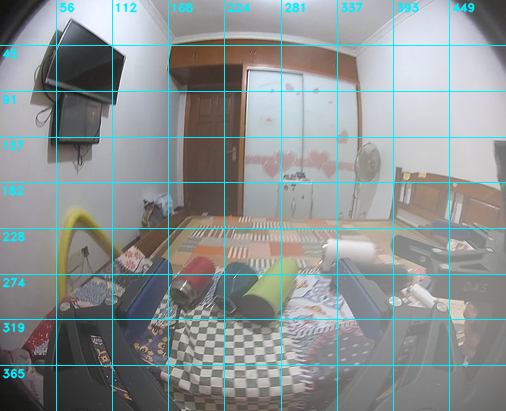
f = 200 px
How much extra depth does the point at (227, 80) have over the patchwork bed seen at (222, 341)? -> ~2.16 m
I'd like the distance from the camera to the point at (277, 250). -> ~0.97 m
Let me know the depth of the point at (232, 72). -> ~2.14 m
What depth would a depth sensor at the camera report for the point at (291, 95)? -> ~2.05 m
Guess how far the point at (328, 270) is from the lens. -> ~0.43 m
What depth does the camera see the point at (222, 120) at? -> ~2.66 m
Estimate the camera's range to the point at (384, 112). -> ~1.57 m
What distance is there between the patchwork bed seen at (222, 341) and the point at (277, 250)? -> ~0.76 m
